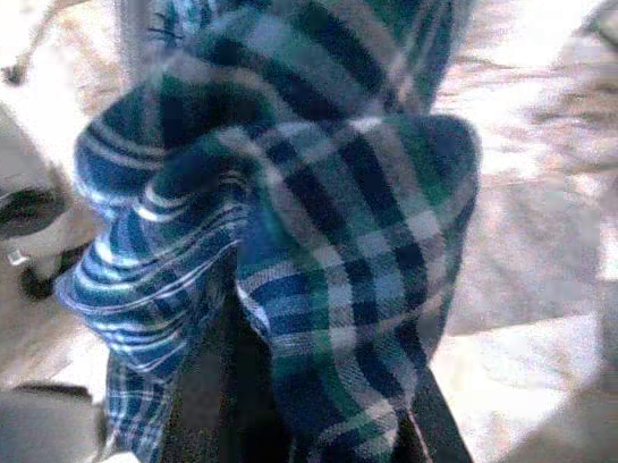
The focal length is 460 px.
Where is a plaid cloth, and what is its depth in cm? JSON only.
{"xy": [279, 167], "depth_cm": 6.0}
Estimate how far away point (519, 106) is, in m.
1.041
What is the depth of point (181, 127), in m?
0.070
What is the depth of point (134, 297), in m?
0.092
